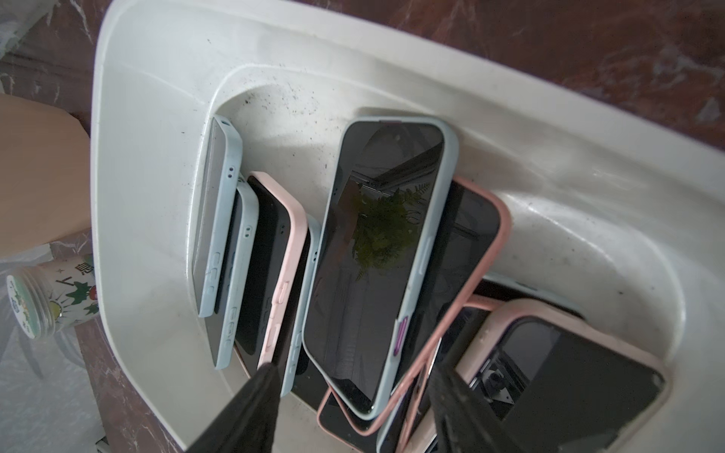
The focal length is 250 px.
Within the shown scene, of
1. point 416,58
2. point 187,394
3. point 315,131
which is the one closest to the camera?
point 416,58

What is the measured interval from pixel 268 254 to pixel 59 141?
0.318 m

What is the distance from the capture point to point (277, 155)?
206 millimetres

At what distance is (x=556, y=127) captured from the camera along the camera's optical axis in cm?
7.0

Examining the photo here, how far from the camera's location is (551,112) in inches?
2.72

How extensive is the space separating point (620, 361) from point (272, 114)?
245 mm

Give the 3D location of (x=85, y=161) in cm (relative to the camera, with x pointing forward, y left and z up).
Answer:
(30.8, 32.6, 7.5)

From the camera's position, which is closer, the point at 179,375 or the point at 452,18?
the point at 452,18

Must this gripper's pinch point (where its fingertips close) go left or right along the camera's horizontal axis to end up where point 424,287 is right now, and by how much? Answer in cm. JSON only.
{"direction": "right", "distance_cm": 3.4}

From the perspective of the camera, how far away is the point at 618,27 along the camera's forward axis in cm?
11.4

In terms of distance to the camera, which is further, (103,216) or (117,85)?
(103,216)

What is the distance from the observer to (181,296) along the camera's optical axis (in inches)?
10.42

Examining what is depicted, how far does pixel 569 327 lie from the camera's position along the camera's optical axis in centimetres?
11.3

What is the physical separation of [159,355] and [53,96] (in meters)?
0.381

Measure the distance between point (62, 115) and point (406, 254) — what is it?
1.470 feet

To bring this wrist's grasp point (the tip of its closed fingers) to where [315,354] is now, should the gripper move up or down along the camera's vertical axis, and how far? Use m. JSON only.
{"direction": "down", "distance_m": 0.029}

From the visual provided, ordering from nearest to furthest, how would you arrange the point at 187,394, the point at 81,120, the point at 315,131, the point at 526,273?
the point at 526,273, the point at 315,131, the point at 187,394, the point at 81,120

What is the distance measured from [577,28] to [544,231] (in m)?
0.091

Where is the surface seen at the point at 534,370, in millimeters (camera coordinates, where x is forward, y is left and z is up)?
(122, -87, -64)

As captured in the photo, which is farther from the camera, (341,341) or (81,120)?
(81,120)

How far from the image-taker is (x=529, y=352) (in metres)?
0.121

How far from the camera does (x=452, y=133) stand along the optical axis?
0.366ft

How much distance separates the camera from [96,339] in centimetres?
44.9

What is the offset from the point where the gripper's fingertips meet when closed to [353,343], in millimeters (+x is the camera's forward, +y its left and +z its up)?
(52, 1, -12)

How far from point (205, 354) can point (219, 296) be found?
0.078 meters

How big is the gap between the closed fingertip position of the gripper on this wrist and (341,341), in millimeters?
62

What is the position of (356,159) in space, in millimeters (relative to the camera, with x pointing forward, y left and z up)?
(146, -1, 36)
